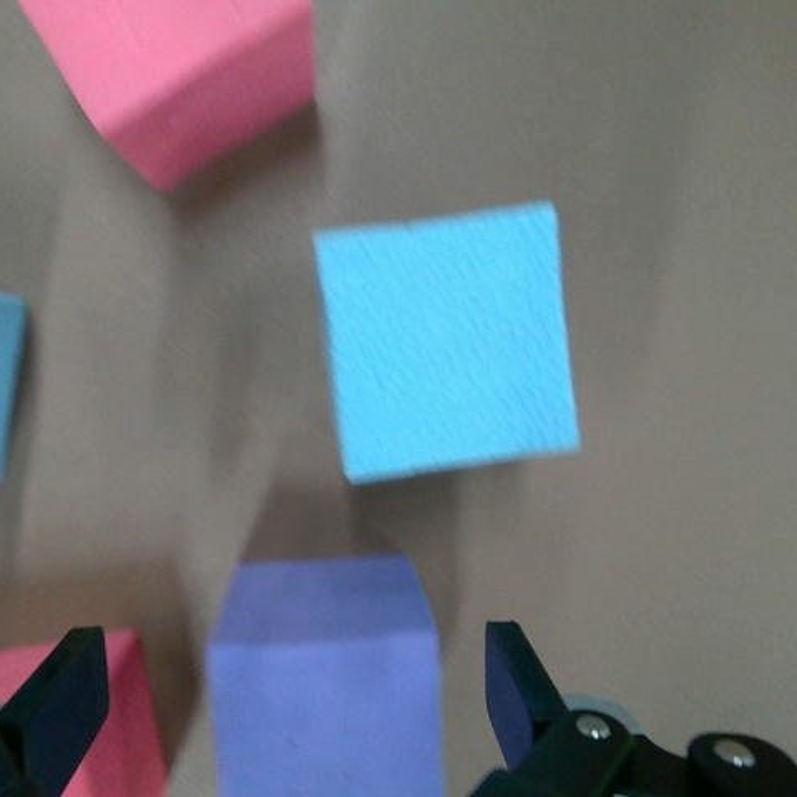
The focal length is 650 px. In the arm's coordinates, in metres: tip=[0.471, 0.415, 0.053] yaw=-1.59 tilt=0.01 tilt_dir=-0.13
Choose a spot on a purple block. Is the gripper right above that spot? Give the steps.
Purple block: at (322, 651)
Spot straight below the gripper: (297, 635)
Offset right in the picture ≈ 0.007 m
Offset up in the picture ≈ -0.002 m
Picture right, in the arm's axes = (cos(yaw), sin(yaw)) = (cos(-1.59), sin(-1.59)) = (-0.019, -1.000)
Picture up, in the arm's axes = (-sin(yaw), cos(yaw)) = (1.000, -0.019)
Move = offset right * picture right + offset up * picture up = 0.007 * (-0.019, -1.000) + (-0.002) * (1.000, -0.019) = (-0.002, -0.007) m
New position = tip + move = (0.471, 0.415) + (-0.002, -0.007) = (0.469, 0.408) m
Length of the move = sqrt((-0.002)^2 + (-0.007)^2) = 0.007 m
Lined up (within 0.02 m)? 0.007 < 0.02, so yes
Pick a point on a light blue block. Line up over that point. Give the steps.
Light blue block: at (447, 336)
Spot straight below the gripper: (297, 635)
Offset right in the picture ≈ 0.039 m
Offset up in the picture ≈ 0.075 m
Picture right, in the arm's axes = (cos(yaw), sin(yaw)) = (cos(-1.59), sin(-1.59)) = (-0.019, -1.000)
Picture up, in the arm's axes = (-sin(yaw), cos(yaw)) = (1.000, -0.019)
Move = offset right * picture right + offset up * picture up = 0.039 * (-0.019, -1.000) + 0.075 * (1.000, -0.019) = (0.074, -0.040) m
New position = tip + move = (0.471, 0.415) + (0.074, -0.040) = (0.545, 0.375) m
Length of the move = sqrt(0.074^2 + (-0.040)^2) = 0.084 m
Lined up already (within 0.02 m)? 0.084 >= 0.02, so no
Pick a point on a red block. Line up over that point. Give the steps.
Red block: at (178, 82)
Spot straight below the gripper: (297, 635)
Offset right in the picture ≈ -0.026 m
Offset up in the picture ≈ 0.137 m
Picture right, in the arm's axes = (cos(yaw), sin(yaw)) = (cos(-1.59), sin(-1.59)) = (-0.019, -1.000)
Picture up, in the arm's axes = (-sin(yaw), cos(yaw)) = (1.000, -0.019)
Move = offset right * picture right + offset up * picture up = -0.026 * (-0.019, -1.000) + 0.137 * (1.000, -0.019) = (0.137, 0.023) m
New position = tip + move = (0.471, 0.415) + (0.137, 0.023) = (0.608, 0.438) m
Length of the move = sqrt(0.137^2 + 0.023^2) = 0.139 m
Lined up already (within 0.02 m)? 0.139 >= 0.02, so no
